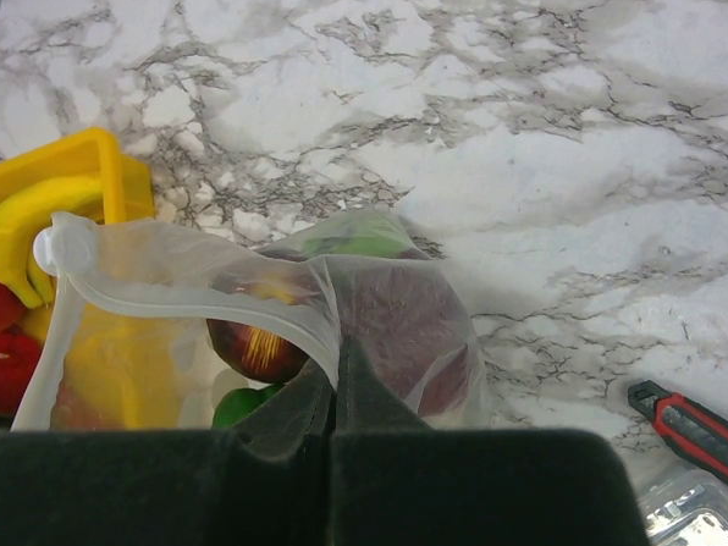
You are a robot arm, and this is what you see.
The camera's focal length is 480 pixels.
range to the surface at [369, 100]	0.379 metres
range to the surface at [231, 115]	0.420 metres
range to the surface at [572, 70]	0.332 metres
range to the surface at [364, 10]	0.387 metres
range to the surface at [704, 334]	0.294 metres
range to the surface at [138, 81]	0.458 metres
